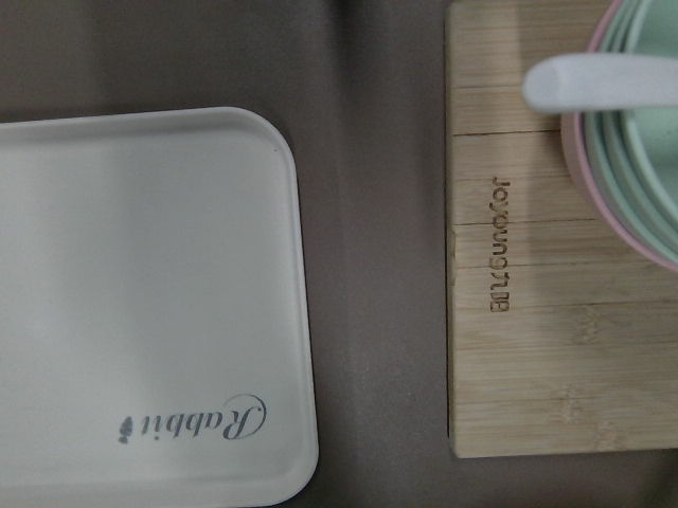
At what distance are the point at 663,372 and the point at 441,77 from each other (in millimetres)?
198

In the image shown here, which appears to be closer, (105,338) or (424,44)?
(424,44)

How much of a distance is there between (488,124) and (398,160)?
0.160 feet

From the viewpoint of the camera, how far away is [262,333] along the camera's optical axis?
0.915 ft

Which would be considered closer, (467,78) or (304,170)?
(467,78)

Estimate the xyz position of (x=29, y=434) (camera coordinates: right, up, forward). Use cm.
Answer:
(-18.5, -10.8, 29.0)

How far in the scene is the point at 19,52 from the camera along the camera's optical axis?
0.256 metres

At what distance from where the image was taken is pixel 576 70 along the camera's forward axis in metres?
0.143

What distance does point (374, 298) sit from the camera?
10.82 inches

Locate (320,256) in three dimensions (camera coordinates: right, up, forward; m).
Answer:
(-0.011, -0.002, 0.272)

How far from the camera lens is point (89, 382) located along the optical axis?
284 millimetres

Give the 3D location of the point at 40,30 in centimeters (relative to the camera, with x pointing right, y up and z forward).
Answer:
(-15.6, 11.6, 25.4)

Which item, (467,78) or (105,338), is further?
(105,338)

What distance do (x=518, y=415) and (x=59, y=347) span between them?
26.1 centimetres

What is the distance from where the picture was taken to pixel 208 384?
0.931ft

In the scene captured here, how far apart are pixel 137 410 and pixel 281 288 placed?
0.370ft

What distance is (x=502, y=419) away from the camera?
269 millimetres

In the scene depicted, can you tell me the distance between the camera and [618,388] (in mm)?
266

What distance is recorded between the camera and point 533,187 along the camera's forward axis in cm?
24.8

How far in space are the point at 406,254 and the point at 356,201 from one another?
4.0 cm

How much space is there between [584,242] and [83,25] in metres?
0.283
